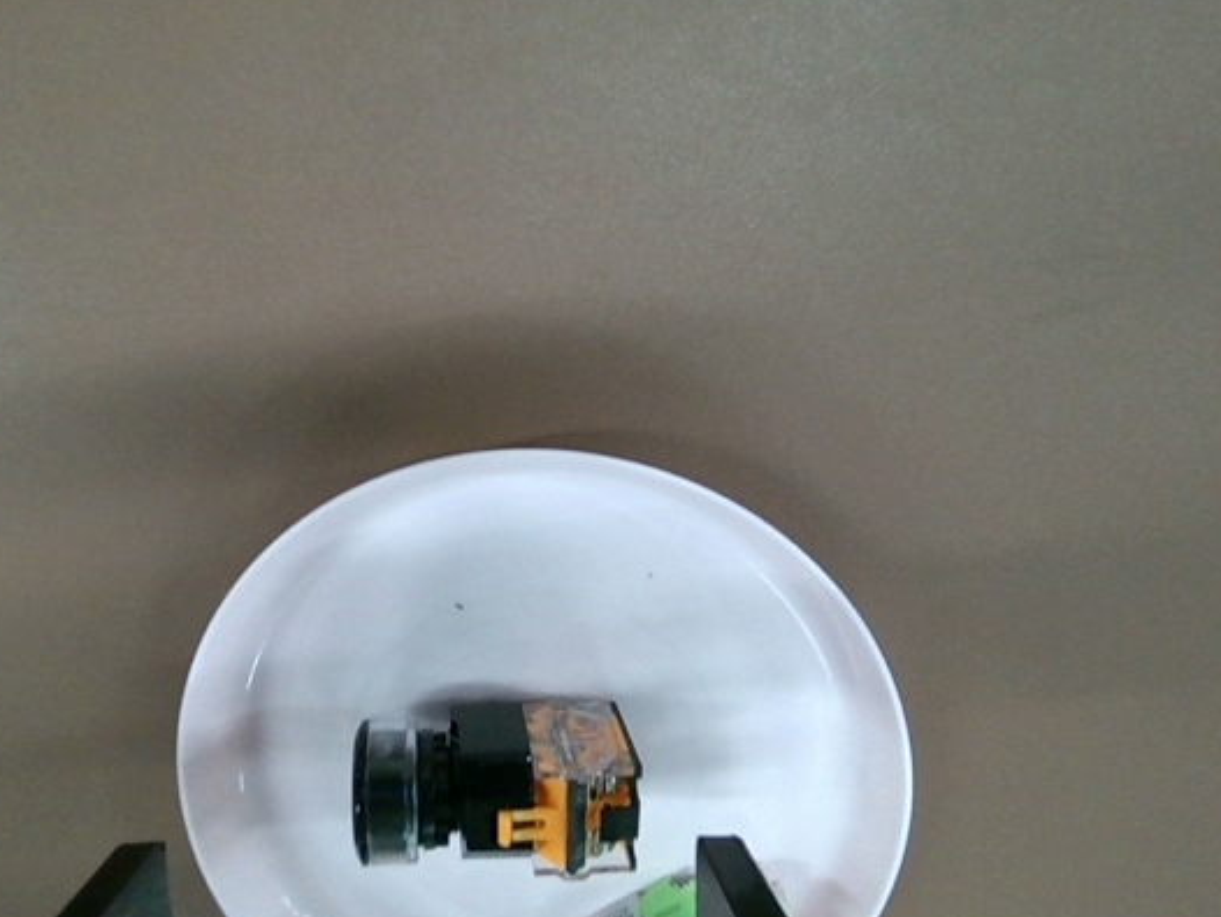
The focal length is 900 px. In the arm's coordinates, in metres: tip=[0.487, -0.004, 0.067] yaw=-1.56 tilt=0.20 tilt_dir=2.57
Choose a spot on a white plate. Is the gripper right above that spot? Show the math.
White plate: pixel (493, 572)
Spot straight below the gripper: (478, 672)
Offset right in the image ≈ 0.004 m
Offset up in the image ≈ 0.028 m
Image right, in the arm's axes = (cos(yaw), sin(yaw)) = (cos(-1.56), sin(-1.56)) = (0.011, -1.000)
Image up, in the arm's axes = (-sin(yaw), cos(yaw)) = (1.000, 0.011)
Move = offset right × image right + offset up × image up = 0.004 × (0.011, -1.000) + 0.028 × (1.000, 0.011) = (0.028, -0.004) m
Goal = tip + move = (0.487, -0.004) + (0.028, -0.004) = (0.515, -0.008) m
Distance to move = √(0.028² + (-0.004)²) = 0.028 m
Lined up (within 0.02 m)? 0.028 ≥ 0.02, so no
